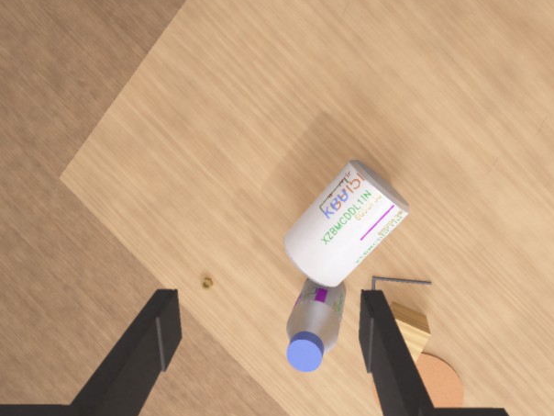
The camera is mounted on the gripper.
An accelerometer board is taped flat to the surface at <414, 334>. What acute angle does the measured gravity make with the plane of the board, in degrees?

90

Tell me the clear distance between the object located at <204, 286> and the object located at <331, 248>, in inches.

5

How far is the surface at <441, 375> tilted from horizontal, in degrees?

0

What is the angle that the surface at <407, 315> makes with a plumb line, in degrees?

0

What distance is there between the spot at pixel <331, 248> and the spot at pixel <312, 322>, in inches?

3

